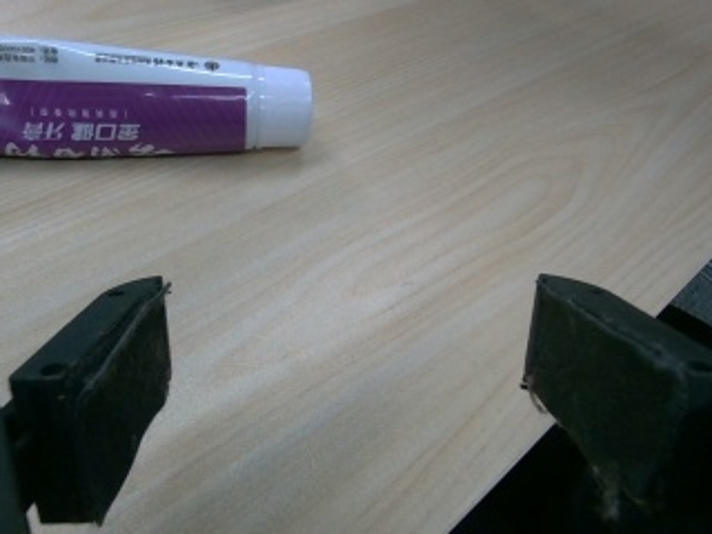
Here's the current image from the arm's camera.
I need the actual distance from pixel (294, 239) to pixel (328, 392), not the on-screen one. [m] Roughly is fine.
Around 0.05 m, point to point.

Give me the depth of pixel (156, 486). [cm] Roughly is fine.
I'd estimate 11 cm.

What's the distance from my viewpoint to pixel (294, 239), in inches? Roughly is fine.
It's roughly 6 in from the lens.

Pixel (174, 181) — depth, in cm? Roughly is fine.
16 cm.

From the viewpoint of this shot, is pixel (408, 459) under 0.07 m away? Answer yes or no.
no

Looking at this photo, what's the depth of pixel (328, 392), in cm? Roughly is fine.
It's roughly 13 cm from the lens.

